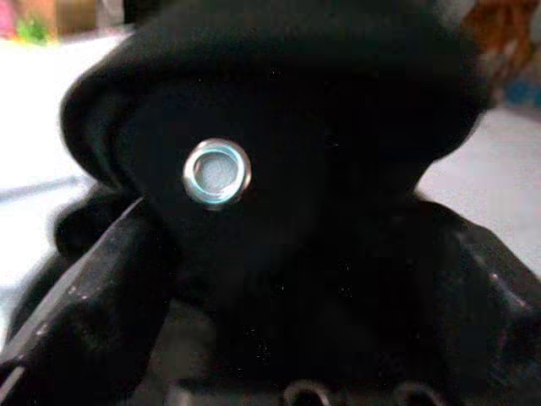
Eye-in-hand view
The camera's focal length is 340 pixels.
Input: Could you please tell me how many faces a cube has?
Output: A cube has six faces.
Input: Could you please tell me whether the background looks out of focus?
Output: Yes, the background looks out of focus.
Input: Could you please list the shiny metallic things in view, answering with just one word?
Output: Rings
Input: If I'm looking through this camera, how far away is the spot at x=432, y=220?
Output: That's 0.080 meters.
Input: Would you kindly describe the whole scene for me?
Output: A dark, soft-looking object fills most of the view, with a round silvery fitting on its front. Dark gripper jaws reach in from the lower left and lower right, and parts of two more metal rings show at the bottom edge. Behind it are a pale surface and blurry patches of colour near the top corners.
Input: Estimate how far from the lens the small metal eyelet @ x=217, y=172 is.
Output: About 0.072 meters from the camera.
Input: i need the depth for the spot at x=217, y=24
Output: 0.063 meters, roughly.
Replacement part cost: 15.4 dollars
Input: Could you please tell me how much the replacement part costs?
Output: 15.4 dollars
